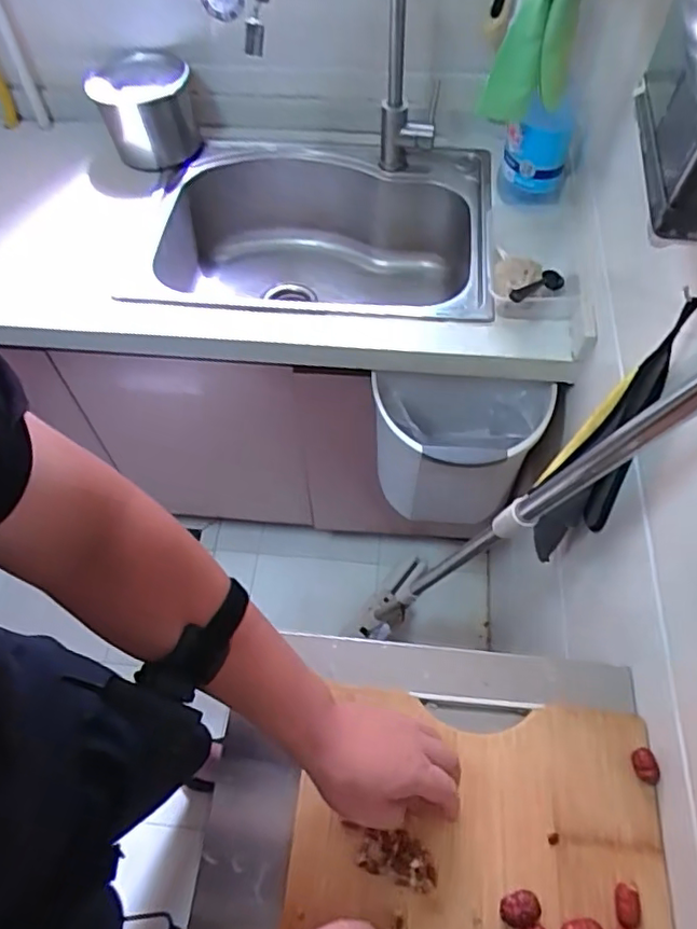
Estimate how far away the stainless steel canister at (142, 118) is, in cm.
111.2
